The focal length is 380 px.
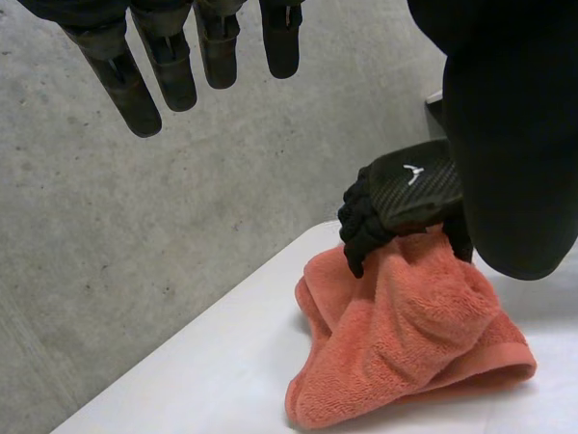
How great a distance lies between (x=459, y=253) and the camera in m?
0.306

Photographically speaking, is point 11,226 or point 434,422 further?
point 11,226

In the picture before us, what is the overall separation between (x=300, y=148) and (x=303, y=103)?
0.137m

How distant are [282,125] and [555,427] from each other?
0.844 metres

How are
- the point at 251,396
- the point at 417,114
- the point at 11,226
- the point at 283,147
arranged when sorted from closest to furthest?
the point at 251,396 → the point at 11,226 → the point at 283,147 → the point at 417,114

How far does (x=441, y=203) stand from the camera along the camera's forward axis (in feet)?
0.960

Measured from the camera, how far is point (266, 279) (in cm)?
76.0

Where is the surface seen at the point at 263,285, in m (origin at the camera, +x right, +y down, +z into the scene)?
(-0.049, 0.132, 0.725)

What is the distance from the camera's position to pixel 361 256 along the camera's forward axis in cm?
33.8

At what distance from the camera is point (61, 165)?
0.594 m

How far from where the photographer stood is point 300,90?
3.432 ft

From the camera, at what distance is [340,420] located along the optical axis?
30.7 centimetres

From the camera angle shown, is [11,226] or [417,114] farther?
[417,114]

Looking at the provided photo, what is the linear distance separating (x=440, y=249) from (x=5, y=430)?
59.5 cm

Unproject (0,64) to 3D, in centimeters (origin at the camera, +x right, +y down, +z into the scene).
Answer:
(-42.2, -22.4, 55.7)

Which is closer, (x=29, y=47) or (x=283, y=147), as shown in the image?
(x=29, y=47)

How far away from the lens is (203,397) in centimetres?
44.5

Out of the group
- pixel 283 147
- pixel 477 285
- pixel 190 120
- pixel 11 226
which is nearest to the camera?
pixel 477 285

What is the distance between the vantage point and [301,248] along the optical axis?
33.55 inches

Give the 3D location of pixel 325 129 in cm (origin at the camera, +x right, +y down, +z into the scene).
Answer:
(10.6, -25.4, 110.5)

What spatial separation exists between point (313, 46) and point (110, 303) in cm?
89.5

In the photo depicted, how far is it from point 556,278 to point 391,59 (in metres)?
1.294

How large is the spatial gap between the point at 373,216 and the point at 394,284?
0.063 meters
